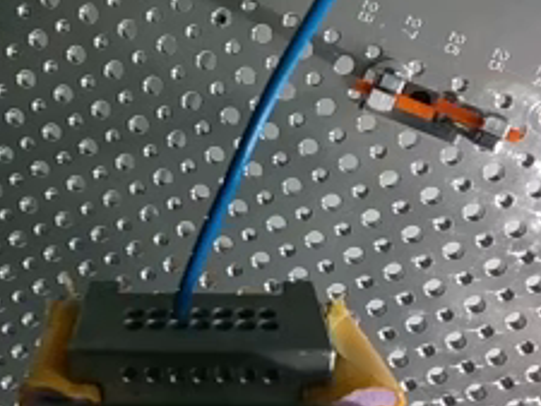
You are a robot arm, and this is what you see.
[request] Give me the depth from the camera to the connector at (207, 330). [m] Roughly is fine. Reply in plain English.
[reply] The distance from the camera to the connector at (207, 330) is 0.12 m.
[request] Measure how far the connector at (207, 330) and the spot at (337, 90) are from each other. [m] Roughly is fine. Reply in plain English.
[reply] The straight-line distance between the connector at (207, 330) and the spot at (337, 90) is 0.23 m.
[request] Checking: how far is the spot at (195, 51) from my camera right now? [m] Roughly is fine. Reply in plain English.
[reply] The range from the camera to the spot at (195, 51) is 0.34 m.
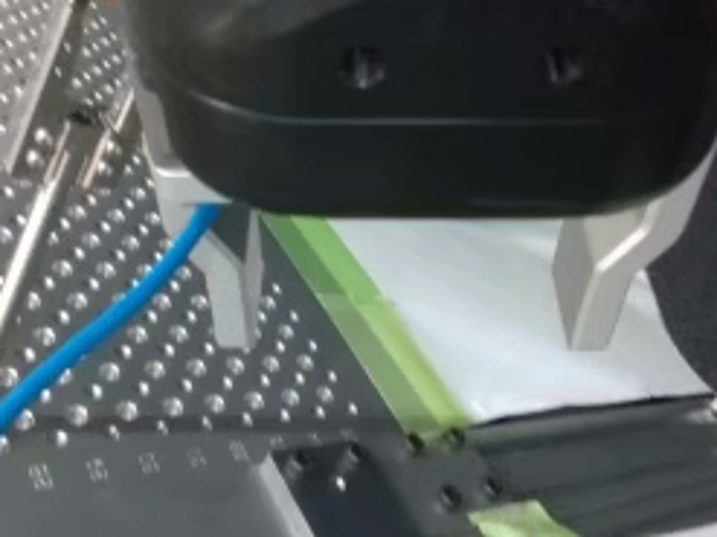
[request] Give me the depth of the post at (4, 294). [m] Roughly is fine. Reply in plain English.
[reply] The distance from the camera to the post at (4, 294) is 0.26 m.
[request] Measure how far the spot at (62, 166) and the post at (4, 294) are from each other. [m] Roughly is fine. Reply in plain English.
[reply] The straight-line distance between the spot at (62, 166) and the post at (4, 294) is 0.05 m.
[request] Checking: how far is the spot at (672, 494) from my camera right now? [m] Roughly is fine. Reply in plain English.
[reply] The range from the camera to the spot at (672, 494) is 0.51 m.
